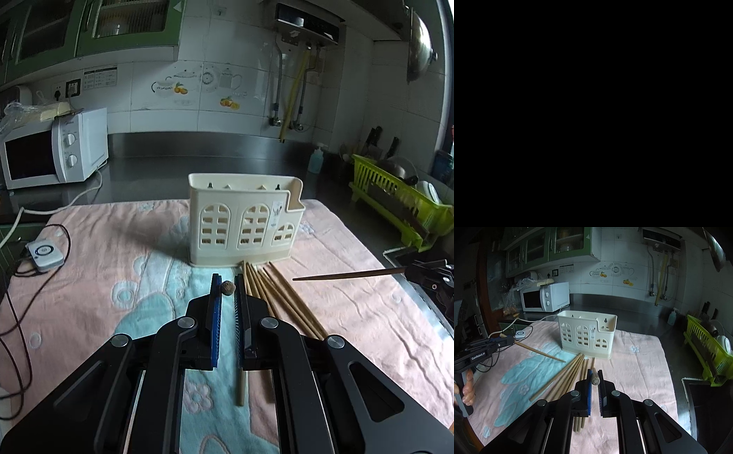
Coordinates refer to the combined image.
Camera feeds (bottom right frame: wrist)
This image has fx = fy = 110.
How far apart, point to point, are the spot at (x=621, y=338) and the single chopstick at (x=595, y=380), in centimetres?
Roughly 42.2 centimetres in a straight line.
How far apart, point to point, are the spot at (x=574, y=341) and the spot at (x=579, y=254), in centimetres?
Roughly 66.8 centimetres in a straight line.
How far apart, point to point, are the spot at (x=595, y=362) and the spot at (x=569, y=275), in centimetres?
Roughly 103.4 centimetres in a straight line.
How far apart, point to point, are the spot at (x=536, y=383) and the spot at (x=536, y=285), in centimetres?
Roughly 90.4 centimetres in a straight line.
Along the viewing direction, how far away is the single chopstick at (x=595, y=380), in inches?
It's about 3.9 inches away.
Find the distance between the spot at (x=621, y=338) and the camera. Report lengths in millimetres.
494 millimetres from the camera.
